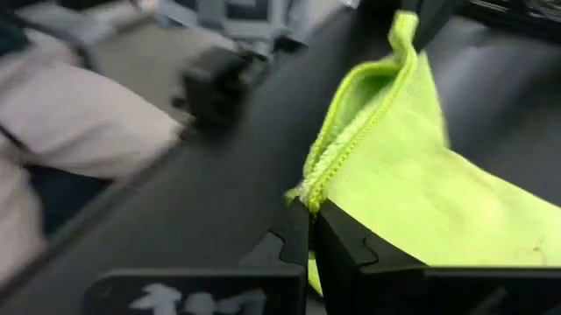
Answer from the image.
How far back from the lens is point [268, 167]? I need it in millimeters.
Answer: Approx. 212 millimeters
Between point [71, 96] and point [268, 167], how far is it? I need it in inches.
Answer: Approx. 23.2 inches
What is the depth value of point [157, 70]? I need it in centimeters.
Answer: Approx. 171.9 centimeters
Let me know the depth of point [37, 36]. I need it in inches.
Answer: Approx. 26.6 inches
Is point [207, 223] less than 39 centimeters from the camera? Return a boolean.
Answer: True
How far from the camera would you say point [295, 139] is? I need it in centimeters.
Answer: Approx. 23.2 centimeters
